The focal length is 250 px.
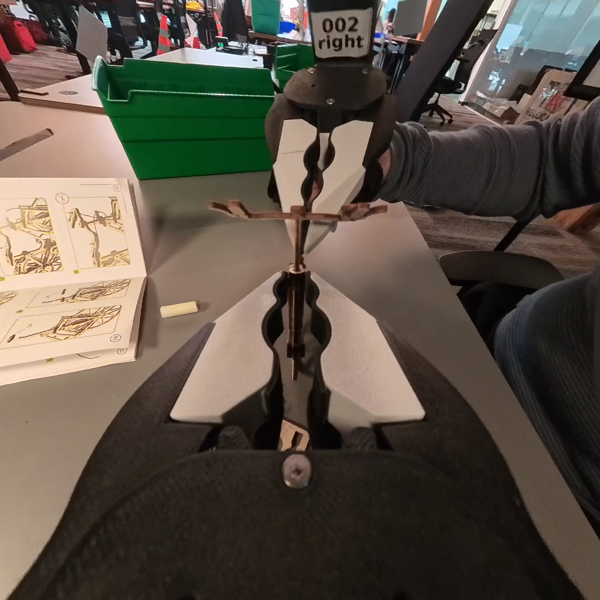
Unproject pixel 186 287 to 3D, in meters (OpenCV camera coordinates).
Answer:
(-0.106, -0.011, 0.234)

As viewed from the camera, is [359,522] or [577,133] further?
[577,133]

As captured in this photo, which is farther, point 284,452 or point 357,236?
point 357,236

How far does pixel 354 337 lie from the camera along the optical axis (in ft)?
0.291

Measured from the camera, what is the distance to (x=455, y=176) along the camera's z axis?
0.940 feet

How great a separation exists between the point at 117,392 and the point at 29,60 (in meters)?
6.071

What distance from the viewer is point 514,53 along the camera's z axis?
402.9cm

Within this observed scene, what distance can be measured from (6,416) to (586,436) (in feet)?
1.325

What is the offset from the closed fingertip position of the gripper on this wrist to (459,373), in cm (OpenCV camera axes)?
(13.1, 7.5, 5.4)

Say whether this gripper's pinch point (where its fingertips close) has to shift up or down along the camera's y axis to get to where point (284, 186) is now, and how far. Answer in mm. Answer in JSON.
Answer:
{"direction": "up", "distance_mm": 55}

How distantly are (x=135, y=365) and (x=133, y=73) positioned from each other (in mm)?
496

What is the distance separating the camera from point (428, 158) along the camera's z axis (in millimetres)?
273

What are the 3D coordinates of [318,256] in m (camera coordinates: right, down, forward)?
(0.021, -0.049, 0.287)

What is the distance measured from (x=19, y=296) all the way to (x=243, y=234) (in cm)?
20.0

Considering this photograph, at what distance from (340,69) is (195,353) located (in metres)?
0.226

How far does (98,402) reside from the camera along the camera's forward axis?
0.162 meters

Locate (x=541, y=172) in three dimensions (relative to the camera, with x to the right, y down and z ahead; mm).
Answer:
(270, -143, 282)

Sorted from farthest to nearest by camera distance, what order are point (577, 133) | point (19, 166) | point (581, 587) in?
point (19, 166)
point (577, 133)
point (581, 587)

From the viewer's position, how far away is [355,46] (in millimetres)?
179

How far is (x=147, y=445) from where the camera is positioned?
0.058 metres

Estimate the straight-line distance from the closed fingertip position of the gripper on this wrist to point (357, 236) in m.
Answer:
0.199

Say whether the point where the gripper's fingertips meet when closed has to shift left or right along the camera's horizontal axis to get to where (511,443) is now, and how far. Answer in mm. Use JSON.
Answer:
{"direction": "right", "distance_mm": 146}

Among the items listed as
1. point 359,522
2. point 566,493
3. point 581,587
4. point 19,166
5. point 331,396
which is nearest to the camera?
point 359,522

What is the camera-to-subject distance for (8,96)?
245.5cm

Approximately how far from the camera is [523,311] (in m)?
0.300
